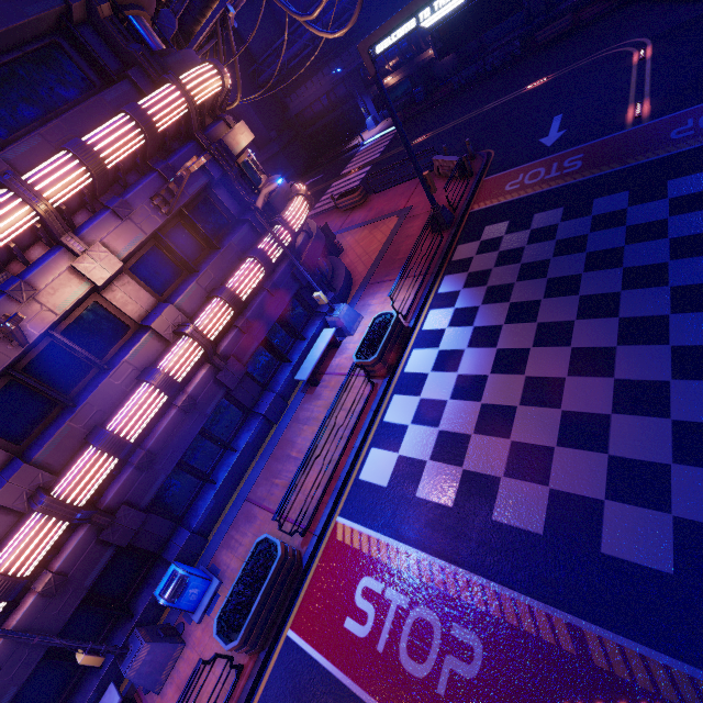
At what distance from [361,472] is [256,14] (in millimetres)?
46399

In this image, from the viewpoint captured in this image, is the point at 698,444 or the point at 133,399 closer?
the point at 698,444

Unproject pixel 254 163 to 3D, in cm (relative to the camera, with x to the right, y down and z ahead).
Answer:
(-1184, -2294, 4281)

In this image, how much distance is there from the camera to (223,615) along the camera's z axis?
816cm

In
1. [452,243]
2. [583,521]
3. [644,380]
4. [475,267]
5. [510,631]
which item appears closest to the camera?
[510,631]

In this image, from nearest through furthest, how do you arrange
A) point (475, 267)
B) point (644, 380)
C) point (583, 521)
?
point (583, 521), point (644, 380), point (475, 267)

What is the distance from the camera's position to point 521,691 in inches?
216

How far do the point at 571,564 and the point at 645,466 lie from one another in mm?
2249

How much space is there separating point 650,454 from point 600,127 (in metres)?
14.2

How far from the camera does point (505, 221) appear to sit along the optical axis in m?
13.7

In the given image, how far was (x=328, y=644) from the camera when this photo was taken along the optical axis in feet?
24.3

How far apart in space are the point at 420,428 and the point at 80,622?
10351 millimetres

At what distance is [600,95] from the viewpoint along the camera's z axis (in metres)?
16.0

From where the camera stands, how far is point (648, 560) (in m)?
5.64

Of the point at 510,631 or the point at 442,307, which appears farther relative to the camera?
the point at 442,307

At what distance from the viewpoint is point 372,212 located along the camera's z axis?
2138 cm

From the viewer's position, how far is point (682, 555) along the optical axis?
216 inches

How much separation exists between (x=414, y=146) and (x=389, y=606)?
27820 millimetres

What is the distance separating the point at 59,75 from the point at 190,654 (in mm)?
15142

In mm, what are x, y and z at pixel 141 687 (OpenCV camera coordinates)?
(-5372, 8570, 8977)

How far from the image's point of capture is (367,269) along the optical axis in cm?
1695

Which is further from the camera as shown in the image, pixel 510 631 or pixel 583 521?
pixel 583 521

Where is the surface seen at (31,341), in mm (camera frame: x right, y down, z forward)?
(-7380, -241, 8102)
